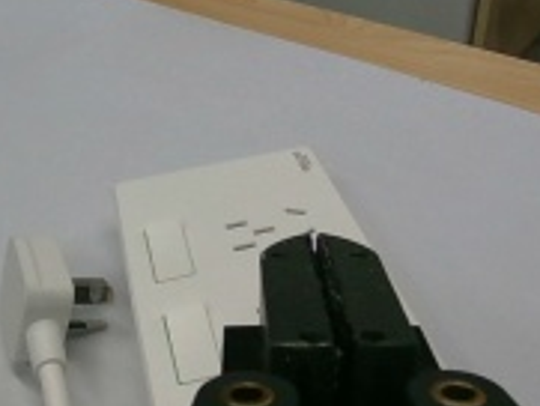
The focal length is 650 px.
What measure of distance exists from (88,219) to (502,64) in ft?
0.933

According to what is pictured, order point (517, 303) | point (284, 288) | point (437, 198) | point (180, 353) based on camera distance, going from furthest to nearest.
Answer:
point (437, 198), point (517, 303), point (180, 353), point (284, 288)

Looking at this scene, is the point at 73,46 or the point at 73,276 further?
the point at 73,46

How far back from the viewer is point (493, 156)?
311 millimetres

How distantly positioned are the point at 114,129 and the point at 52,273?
14.8 centimetres

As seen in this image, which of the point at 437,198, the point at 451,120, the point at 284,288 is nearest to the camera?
the point at 284,288

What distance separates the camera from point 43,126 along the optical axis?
35.0 cm

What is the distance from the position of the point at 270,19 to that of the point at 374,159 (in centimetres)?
22.0

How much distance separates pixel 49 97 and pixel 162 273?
198 millimetres

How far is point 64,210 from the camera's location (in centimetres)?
29.2

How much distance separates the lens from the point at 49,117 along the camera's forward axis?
1.168 ft

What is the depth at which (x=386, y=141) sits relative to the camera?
1.066 feet

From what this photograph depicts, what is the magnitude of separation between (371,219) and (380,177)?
0.099 ft

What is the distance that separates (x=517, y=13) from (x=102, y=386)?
1.542m

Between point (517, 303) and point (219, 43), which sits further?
point (219, 43)

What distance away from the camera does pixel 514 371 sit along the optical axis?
0.214 meters

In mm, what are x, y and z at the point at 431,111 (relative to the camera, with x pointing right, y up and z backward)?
(84, 47, -345)

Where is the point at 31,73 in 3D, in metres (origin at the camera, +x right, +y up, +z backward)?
(-0.146, 0.079, -0.399)

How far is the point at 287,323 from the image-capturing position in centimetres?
7.9

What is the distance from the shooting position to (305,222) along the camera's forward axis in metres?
0.239

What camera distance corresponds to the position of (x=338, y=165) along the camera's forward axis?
0.310 meters

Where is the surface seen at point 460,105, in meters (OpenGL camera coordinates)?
(0.101, 0.051, -0.349)
